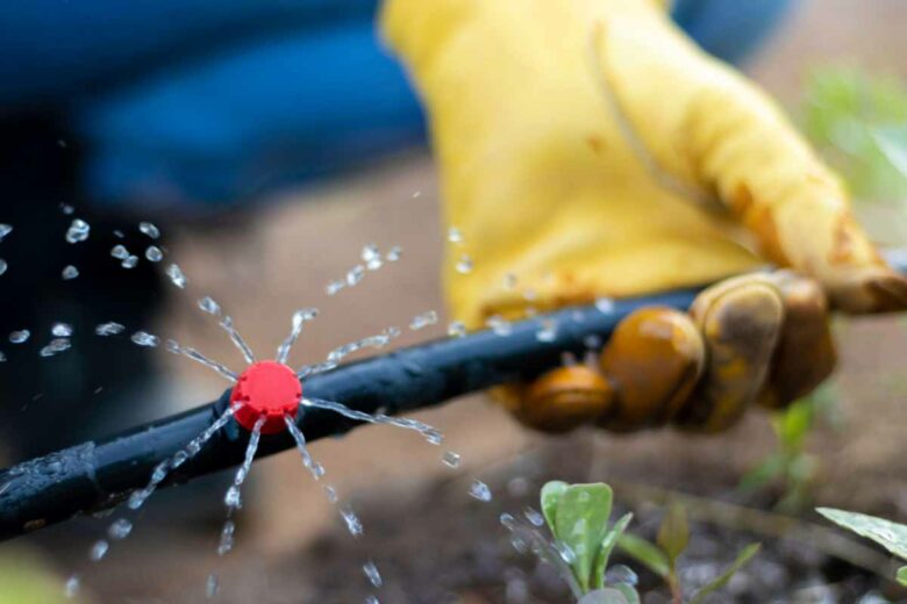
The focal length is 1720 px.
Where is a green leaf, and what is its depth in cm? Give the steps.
Location: (583, 525)
Endpoints: (583, 591), (585, 484)
Size in the image = √((585 − 583)² + (591 − 484)²) = 107 px
True size ≈ 2.1 cm
Depth = focal length × true size ÷ size in the image = 1720 × 2.1 ÷ 107 = 33.8 cm
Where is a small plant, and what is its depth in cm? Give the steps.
Location: (794, 450)
Endpoints: (776, 507), (826, 383)
Size in the image = √((826 − 776)² + (507 − 383)²) = 134 px
True size ≈ 4.1 cm
Depth = focal length × true size ÷ size in the image = 1720 × 4.1 ÷ 134 = 52.6 cm
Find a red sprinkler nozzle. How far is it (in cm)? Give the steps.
Location: (266, 396)
Endpoints: (240, 424), (291, 369)
Size in the image = √((291 − 240)² + (424 − 369)²) = 75 px
True size ≈ 1.5 cm
Depth = focal length × true size ÷ size in the image = 1720 × 1.5 ÷ 75 = 34.4 cm
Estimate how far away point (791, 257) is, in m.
0.437
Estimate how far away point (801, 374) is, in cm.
44.8
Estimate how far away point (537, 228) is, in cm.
48.5
